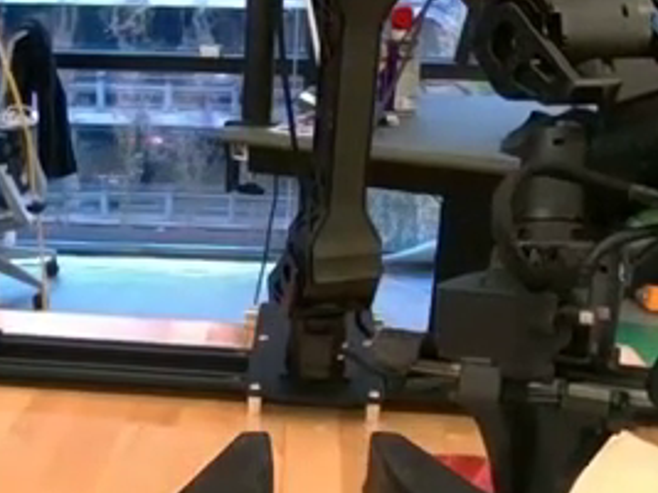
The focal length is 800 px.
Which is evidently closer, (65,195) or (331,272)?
(331,272)

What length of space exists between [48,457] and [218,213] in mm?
2917

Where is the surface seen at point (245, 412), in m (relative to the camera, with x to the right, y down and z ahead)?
(-0.077, 0.151, 0.709)

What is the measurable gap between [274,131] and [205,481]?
1.161 m

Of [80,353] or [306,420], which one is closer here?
[306,420]

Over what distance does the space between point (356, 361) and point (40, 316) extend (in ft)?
1.150

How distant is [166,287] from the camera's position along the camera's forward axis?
3.068 meters

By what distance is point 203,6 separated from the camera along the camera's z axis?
10.928 ft

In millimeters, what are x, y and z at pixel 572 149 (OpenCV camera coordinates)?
(106, -42, 372)

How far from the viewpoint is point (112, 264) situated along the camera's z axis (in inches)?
127.10

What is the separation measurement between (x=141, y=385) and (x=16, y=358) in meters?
0.137

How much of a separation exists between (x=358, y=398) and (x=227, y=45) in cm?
287.0

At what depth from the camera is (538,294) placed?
381 millimetres

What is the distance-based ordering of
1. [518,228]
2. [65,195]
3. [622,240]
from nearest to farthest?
1. [622,240]
2. [518,228]
3. [65,195]

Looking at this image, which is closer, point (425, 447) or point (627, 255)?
point (627, 255)

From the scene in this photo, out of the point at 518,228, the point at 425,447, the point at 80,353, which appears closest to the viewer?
the point at 518,228

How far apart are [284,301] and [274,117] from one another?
0.693 meters

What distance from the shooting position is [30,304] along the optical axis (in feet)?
9.120

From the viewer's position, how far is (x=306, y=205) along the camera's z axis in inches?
27.57

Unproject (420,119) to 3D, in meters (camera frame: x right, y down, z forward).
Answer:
(0.142, -0.202, 1.339)

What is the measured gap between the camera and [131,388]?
2.396ft

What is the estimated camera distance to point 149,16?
3.326 meters

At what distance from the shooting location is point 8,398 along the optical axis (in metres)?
0.697
